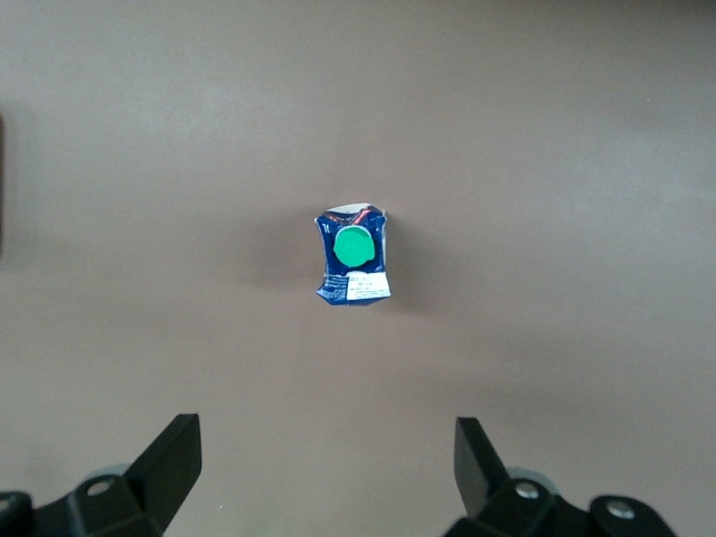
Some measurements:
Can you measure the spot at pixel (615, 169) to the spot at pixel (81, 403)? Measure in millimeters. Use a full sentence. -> The straight-line distance between the spot at pixel (615, 169) and the spot at pixel (81, 403) is 770 mm.
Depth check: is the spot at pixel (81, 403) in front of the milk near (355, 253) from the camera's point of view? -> no
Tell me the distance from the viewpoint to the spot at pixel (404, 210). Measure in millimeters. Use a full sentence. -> Measured from the camera, the spot at pixel (404, 210) is 543 mm away.
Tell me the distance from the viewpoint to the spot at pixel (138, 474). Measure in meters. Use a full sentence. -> The depth of the spot at pixel (138, 474) is 0.112 m.
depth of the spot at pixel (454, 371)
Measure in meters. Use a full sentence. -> The depth of the spot at pixel (454, 371) is 0.574 m.
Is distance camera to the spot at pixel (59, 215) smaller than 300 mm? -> no
